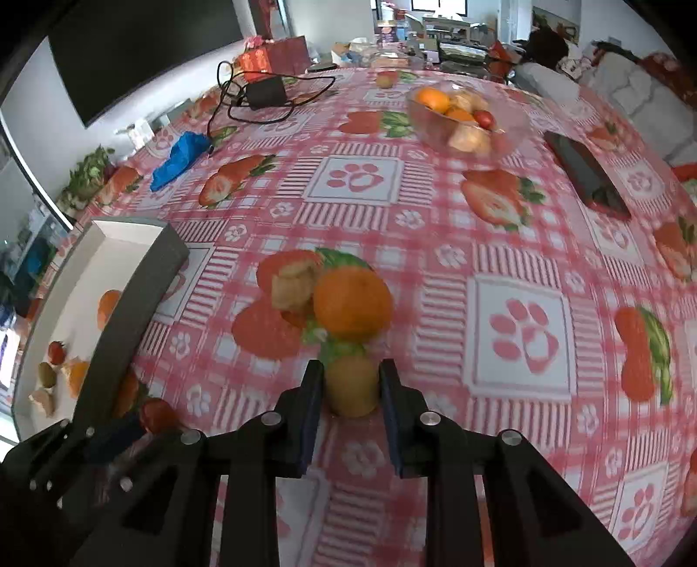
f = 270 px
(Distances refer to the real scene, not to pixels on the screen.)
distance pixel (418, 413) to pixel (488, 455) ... 0.028 m.
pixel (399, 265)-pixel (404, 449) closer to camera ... Pixel (404, 449).
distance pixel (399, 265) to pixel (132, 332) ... 0.191 m.
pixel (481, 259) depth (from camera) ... 0.154 m.
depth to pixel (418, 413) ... 0.082 m.
